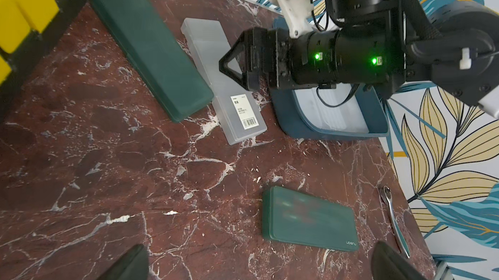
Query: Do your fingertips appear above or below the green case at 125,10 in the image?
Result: below
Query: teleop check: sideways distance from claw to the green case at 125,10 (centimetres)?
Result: left by 18.2 centimetres
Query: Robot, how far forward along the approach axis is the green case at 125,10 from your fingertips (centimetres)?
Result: 29.1 centimetres
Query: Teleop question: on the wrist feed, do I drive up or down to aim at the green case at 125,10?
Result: up
